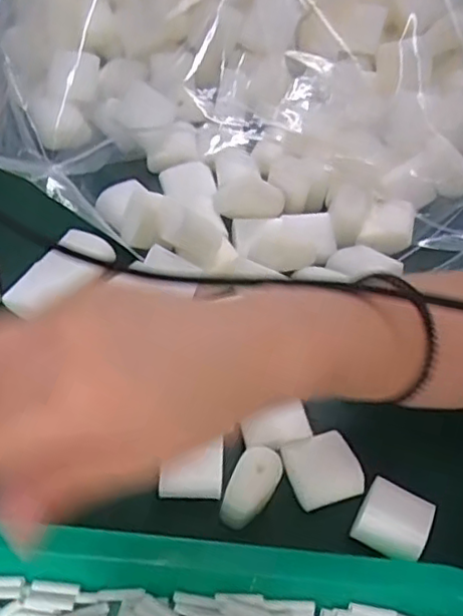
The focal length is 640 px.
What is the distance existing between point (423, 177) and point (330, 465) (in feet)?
0.665

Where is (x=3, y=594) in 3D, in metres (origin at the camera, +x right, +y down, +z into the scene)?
(-0.107, 0.135, 0.291)

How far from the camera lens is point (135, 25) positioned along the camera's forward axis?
48.6 cm

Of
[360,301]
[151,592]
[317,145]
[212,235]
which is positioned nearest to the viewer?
[360,301]

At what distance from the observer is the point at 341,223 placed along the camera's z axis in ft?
1.370

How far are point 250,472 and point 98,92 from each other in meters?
0.320

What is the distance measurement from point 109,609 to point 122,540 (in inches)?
1.45

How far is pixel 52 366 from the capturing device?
0.660ft

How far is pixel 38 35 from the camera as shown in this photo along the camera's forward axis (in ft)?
1.537

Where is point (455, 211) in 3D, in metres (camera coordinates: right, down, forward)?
(0.144, -0.062, 0.419)

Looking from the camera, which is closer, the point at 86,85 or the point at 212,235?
the point at 212,235

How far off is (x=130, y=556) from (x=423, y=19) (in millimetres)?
456

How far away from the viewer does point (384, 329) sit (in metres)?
0.270

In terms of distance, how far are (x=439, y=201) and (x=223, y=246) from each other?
0.149 m

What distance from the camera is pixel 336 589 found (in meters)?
0.294

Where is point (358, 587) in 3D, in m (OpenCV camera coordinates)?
(0.059, 0.131, 0.295)

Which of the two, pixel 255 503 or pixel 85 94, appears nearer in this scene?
pixel 255 503

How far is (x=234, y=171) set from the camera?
1.400 ft

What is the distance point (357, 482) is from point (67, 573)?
153 mm

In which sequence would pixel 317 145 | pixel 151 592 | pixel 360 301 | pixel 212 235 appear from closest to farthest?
pixel 360 301 < pixel 151 592 < pixel 212 235 < pixel 317 145

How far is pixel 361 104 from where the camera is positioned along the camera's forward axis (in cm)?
45.1

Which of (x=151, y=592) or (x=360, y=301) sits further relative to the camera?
(x=151, y=592)

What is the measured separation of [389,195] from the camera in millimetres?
434
